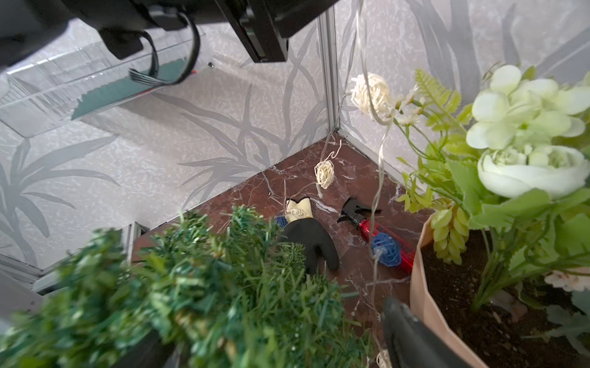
**Question:** Work out how far the gripper fingertips are from the red bottle at x=367, y=228. Use cm.
**Answer:** 36.5 cm.

